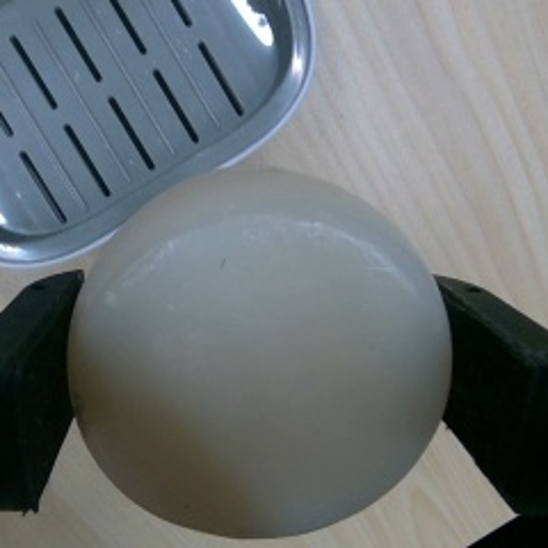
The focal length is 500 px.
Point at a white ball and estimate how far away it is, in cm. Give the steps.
Location: (259, 329)
Endpoints: (69, 355), (448, 355)
Apparent size = 448 - 69 = 379 px
Actual size ~ 6.3 cm
Depth = focal length * actual size / apparent size = 500 * 6.3 / 379 = 8.3 cm
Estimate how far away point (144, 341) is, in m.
0.077
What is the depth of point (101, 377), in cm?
8.1
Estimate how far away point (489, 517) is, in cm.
28.3
